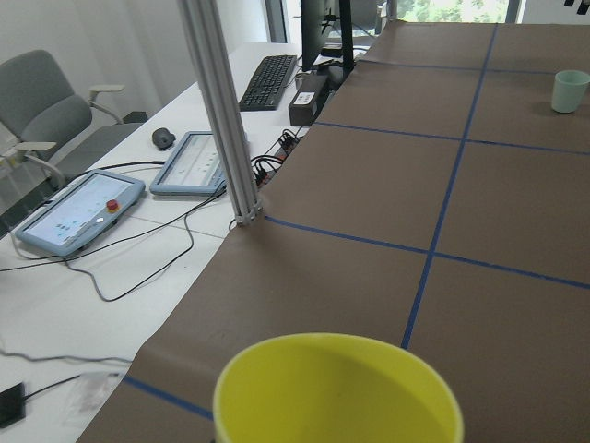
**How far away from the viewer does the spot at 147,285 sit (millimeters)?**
942mm

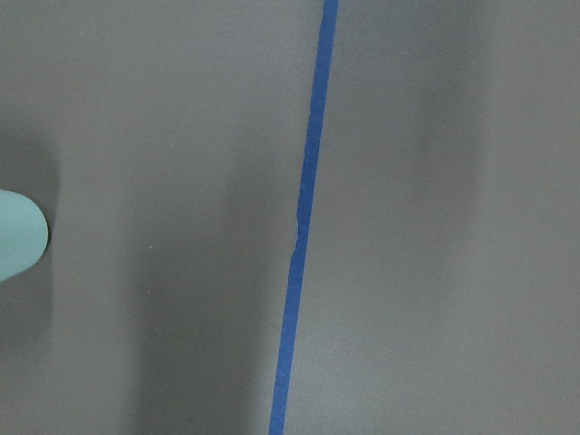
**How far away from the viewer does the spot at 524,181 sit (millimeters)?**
277mm

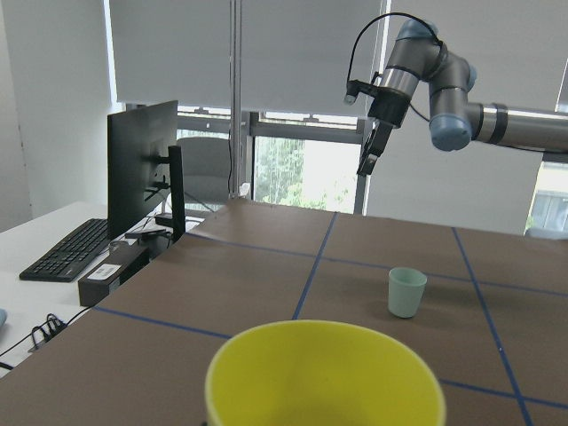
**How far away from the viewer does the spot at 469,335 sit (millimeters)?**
839mm

